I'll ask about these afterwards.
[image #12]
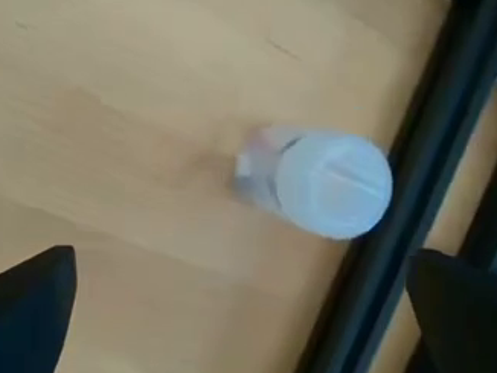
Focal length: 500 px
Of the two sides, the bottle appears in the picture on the right.
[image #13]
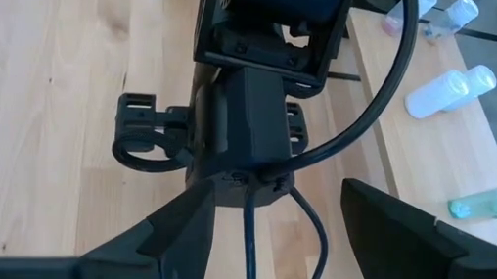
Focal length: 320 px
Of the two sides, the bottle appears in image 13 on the right.
